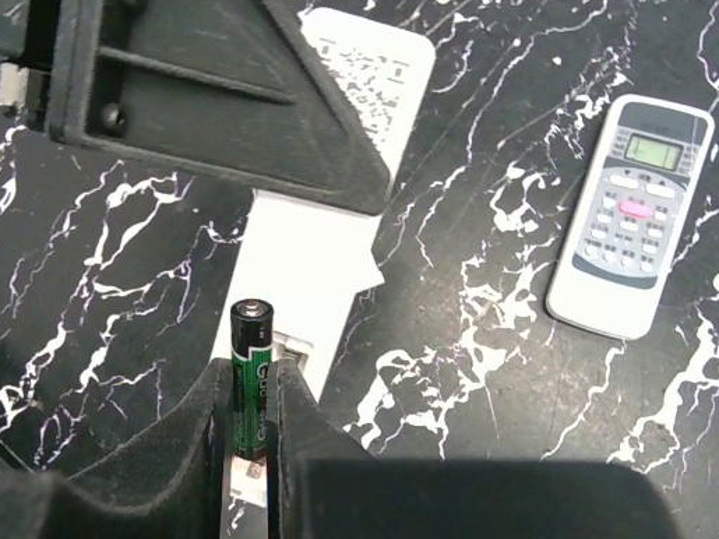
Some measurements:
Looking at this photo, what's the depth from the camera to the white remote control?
33.2 centimeters from the camera.

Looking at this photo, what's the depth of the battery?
14.0 centimeters from the camera.

